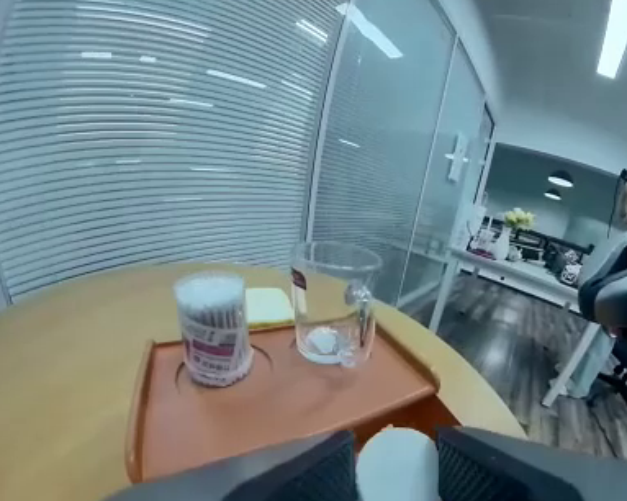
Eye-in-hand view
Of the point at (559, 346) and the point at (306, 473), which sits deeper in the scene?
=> the point at (559, 346)
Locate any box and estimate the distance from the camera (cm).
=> (270, 397), 17cm
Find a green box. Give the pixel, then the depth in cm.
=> I'd need a view that shows the green box, and this one doesn't.
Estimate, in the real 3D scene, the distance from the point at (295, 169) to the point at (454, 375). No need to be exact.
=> 93cm
